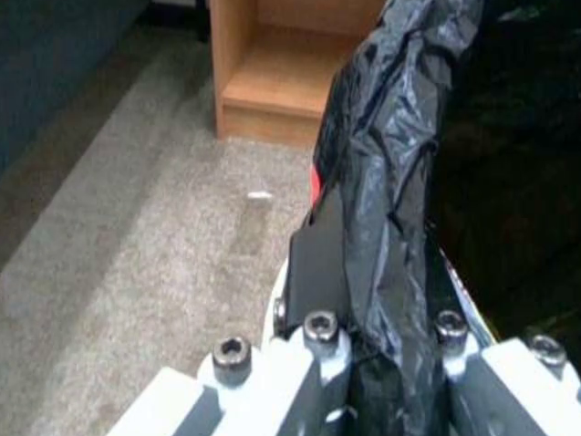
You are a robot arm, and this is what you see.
Need the camera-distance difference: the point at (31, 178) minus the point at (284, 390). Report lengths in metres. 0.699
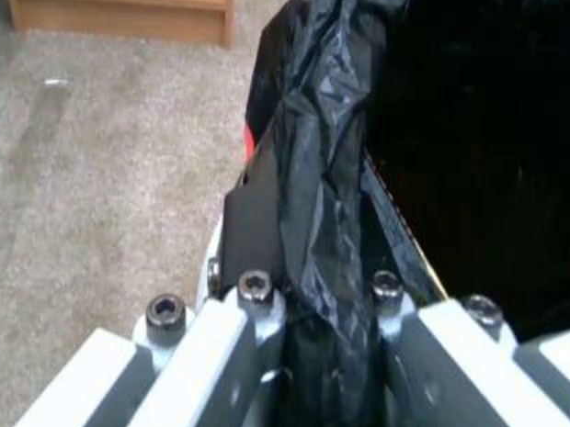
Need the camera-distance difference: the point at (52, 11) minus the point at (355, 165). Report lengths in metres. 0.662
